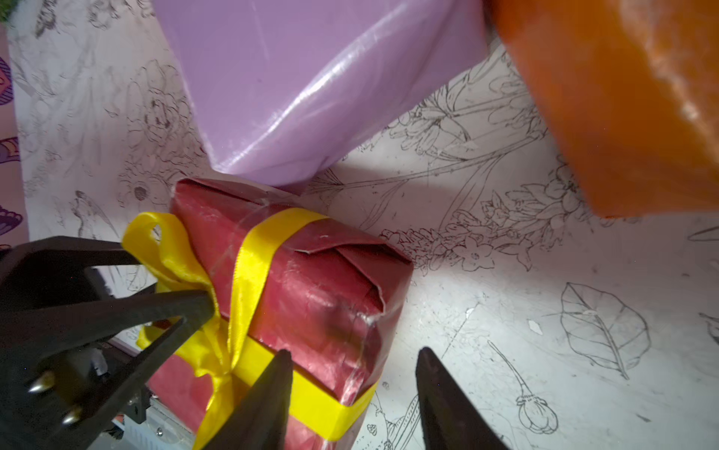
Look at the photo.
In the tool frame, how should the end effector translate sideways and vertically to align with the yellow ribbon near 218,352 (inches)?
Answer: 3 left / 1 down
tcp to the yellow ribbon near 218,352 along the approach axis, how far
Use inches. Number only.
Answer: 1
